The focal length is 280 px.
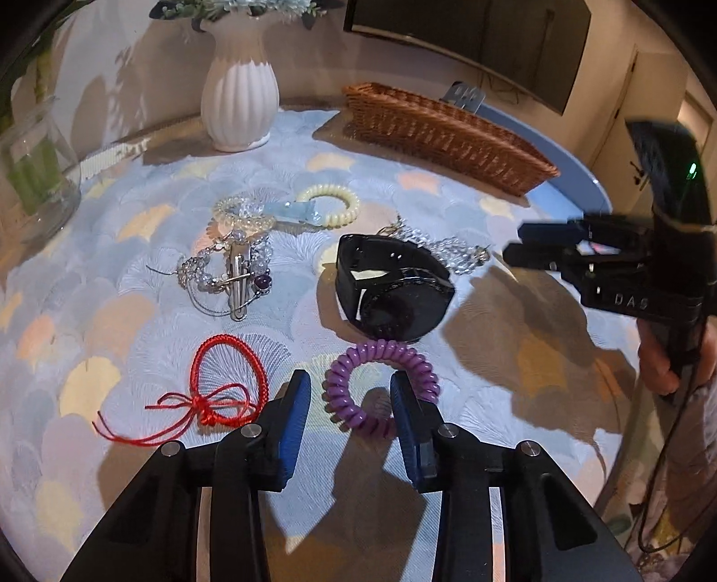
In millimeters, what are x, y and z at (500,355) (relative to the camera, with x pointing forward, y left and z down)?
(157, -94, 31)

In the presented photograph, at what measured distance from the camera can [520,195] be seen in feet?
0.981

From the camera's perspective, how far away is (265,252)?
17.8cm

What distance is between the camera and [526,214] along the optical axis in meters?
0.278

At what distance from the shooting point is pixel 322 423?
0.400 feet

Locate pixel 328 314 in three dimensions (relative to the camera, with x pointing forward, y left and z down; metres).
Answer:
(0.158, 0.014, 0.005)

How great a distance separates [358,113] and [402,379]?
303 millimetres

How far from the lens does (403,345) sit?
14.2 cm

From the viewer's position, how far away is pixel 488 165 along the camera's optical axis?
274mm

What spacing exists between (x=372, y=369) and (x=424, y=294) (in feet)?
0.154

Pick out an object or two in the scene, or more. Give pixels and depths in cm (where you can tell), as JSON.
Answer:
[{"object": "clear beaded bracelet", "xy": [242, 211]}, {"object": "desk", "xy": [407, 211], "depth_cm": 22.7}, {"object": "metal hair clip", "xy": [238, 278], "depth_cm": 15.9}, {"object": "black watch", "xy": [395, 287], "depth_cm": 12.8}, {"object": "cream coil hair tie", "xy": [332, 206]}, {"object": "long wicker basket", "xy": [448, 134], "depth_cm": 25.4}]

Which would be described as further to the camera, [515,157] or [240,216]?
[515,157]

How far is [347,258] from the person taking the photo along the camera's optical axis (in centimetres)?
15.5

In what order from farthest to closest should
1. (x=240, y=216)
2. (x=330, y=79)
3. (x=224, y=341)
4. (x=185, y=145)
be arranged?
1. (x=330, y=79)
2. (x=185, y=145)
3. (x=240, y=216)
4. (x=224, y=341)

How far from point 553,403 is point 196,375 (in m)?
0.216

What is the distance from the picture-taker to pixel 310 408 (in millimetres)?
125

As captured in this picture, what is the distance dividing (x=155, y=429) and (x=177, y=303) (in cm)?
7.7

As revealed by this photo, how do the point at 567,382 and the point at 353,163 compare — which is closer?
the point at 567,382
